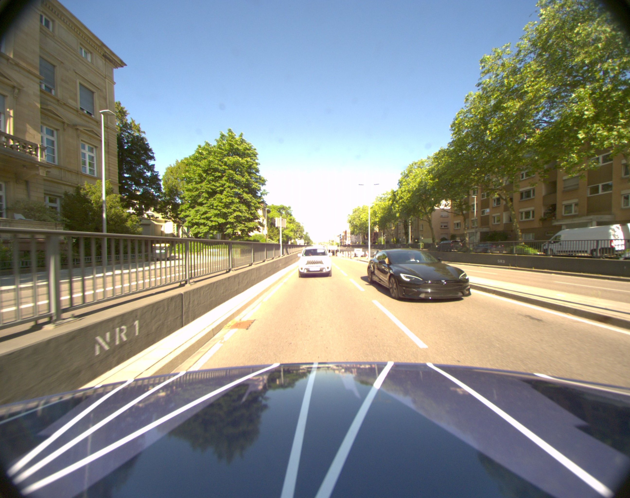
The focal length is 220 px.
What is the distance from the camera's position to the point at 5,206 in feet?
36.1

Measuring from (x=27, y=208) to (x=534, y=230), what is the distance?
45768 mm

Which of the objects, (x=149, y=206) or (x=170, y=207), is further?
(x=170, y=207)

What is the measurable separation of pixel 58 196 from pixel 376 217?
173ft

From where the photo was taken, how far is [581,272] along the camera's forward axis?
11849 mm

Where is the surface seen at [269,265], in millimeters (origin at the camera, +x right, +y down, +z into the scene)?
(-2397, 702, 11457)

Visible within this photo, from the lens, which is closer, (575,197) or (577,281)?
(577,281)

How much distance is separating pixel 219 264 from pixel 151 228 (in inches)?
1542

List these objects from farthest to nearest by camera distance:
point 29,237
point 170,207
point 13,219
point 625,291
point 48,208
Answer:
point 170,207
point 48,208
point 13,219
point 29,237
point 625,291

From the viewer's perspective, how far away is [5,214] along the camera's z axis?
36.2 feet

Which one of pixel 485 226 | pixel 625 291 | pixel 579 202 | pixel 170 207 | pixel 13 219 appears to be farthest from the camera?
pixel 485 226

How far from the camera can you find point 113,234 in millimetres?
13904

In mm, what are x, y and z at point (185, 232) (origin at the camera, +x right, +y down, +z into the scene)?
(-25144, -3625, 42506)

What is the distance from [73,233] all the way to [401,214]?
140 feet

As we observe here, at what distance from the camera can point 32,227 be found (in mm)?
10388

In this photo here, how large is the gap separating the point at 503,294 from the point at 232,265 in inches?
329

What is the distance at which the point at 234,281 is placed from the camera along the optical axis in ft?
21.6

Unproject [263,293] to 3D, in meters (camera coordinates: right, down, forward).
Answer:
(-1.88, 1.51, 7.95)

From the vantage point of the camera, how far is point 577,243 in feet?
59.5

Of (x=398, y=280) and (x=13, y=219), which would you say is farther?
(x=13, y=219)

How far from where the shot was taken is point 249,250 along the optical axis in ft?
30.0

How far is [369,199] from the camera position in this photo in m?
24.8

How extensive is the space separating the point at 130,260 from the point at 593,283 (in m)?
17.4
